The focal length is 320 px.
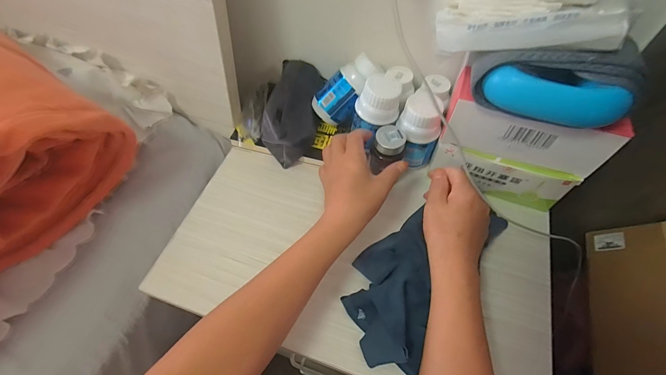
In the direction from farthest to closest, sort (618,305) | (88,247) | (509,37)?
(618,305) → (88,247) → (509,37)

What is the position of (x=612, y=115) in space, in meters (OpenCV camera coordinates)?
(0.264, -0.068, 0.306)

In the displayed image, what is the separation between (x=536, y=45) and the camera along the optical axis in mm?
297

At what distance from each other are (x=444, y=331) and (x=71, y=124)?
440 mm

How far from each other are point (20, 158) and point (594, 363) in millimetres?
760

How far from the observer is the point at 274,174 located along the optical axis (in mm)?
521

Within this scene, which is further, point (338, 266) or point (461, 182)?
point (338, 266)

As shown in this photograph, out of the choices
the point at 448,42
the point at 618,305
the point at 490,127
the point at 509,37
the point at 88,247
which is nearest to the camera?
the point at 509,37

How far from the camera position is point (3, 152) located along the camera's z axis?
30.2 centimetres

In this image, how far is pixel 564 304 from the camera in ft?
1.648

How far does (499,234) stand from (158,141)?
1.696 ft

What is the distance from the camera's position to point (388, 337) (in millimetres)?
350

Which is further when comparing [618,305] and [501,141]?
[618,305]

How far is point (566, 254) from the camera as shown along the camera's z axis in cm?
53.4

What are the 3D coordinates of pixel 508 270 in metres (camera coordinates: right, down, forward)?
(0.226, 0.107, 0.416)

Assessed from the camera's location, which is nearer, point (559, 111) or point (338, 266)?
point (559, 111)

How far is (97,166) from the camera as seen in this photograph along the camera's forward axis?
42.5 cm

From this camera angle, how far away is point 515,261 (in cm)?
42.2

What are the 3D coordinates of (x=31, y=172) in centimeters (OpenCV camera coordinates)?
(-35.5, -1.8, 38.0)

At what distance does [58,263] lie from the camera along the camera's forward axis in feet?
1.321

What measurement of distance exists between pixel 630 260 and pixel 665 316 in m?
0.092

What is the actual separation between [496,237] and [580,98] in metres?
0.198

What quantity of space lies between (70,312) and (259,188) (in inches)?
10.71
